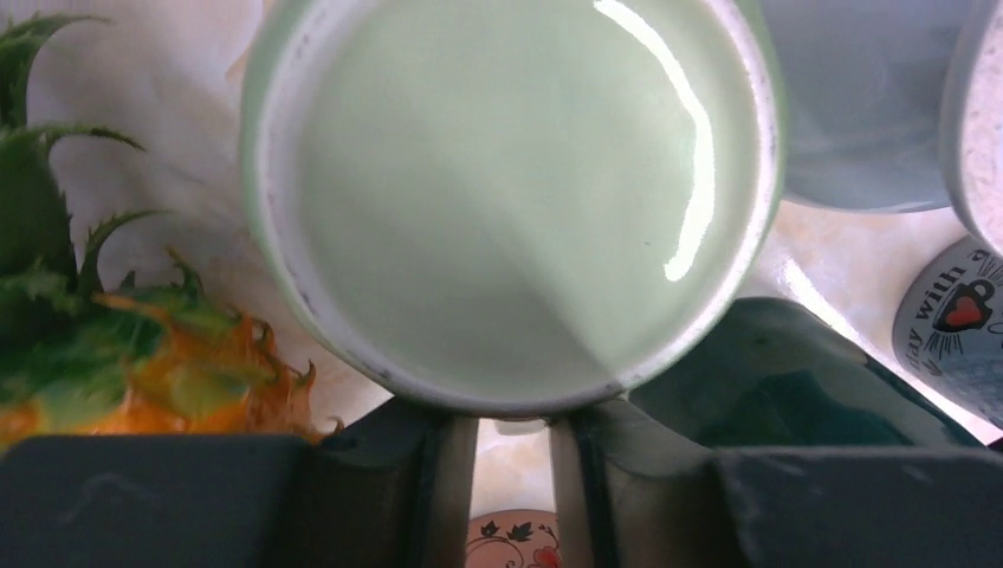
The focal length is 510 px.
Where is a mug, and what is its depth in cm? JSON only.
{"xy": [513, 154], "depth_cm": 7.8}
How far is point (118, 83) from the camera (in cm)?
13.4
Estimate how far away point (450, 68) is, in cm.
7.4
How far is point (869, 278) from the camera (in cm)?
18.8
